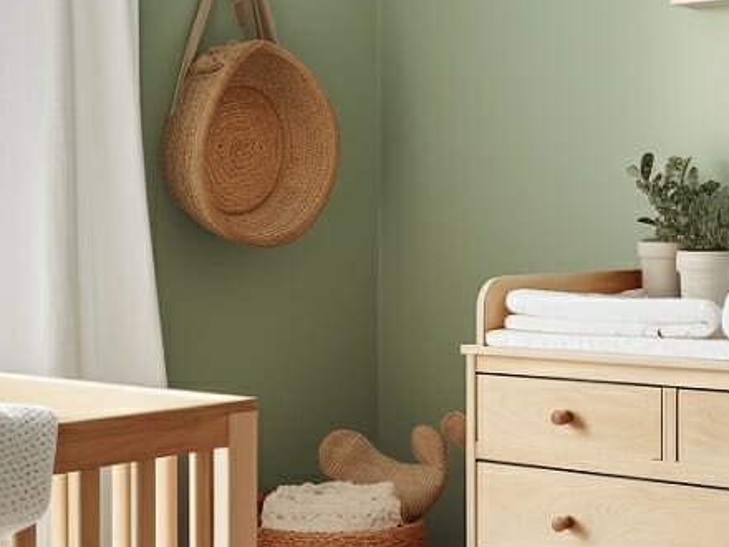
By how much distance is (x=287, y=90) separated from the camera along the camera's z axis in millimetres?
2992

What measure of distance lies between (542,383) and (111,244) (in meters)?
0.79

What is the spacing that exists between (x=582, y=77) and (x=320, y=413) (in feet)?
2.86

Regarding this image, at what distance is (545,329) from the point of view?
8.00 ft

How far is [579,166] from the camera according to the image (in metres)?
3.00

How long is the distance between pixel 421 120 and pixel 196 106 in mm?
589

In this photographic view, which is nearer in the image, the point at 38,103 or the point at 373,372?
the point at 38,103

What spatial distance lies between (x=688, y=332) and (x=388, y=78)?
1.22 metres

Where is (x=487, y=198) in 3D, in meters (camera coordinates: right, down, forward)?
(0.25, -0.15, 3.15)

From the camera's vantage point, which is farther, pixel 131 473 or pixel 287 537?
pixel 287 537

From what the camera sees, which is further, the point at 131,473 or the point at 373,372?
the point at 373,372

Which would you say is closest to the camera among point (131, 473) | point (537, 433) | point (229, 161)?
point (131, 473)

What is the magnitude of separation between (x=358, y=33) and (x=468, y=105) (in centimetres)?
29

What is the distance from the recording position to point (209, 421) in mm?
1941

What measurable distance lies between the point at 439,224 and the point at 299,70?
18.9 inches

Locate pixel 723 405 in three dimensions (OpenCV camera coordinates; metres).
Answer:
(0.51, 0.19, 2.19)

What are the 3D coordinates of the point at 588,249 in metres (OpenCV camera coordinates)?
(0.43, -0.05, 2.99)

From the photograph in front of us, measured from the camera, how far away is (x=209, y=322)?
3026 mm

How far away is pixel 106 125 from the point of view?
271 cm

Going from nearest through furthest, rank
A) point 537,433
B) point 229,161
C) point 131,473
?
point 131,473, point 537,433, point 229,161

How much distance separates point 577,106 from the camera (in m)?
3.00

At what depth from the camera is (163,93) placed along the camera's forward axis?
9.65ft

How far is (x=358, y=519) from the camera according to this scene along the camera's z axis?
2.81 meters
